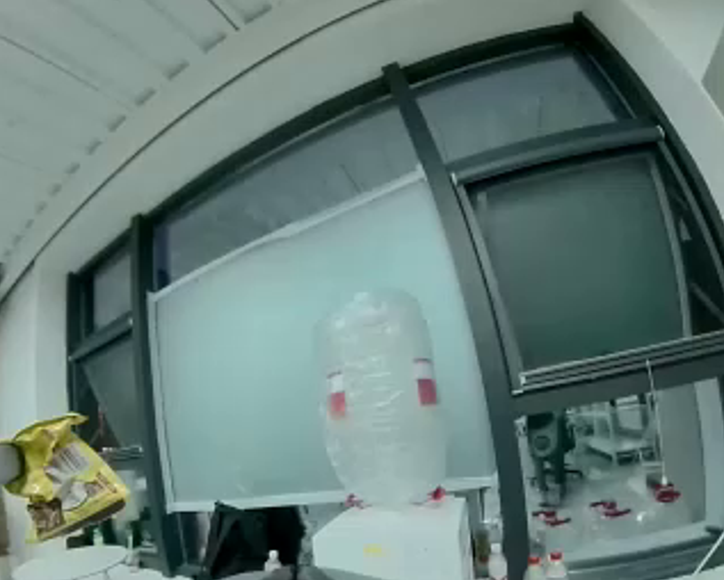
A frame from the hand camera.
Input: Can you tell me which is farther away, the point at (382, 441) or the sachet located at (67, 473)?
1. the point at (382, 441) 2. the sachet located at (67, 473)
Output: 1
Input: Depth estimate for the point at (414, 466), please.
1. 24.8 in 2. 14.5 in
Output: 1
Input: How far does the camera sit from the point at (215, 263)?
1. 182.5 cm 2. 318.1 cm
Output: 1
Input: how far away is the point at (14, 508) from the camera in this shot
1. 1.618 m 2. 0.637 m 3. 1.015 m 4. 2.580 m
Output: 1
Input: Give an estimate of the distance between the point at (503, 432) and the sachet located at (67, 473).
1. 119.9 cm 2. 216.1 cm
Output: 1
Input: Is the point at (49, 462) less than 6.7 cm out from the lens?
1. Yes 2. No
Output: 2
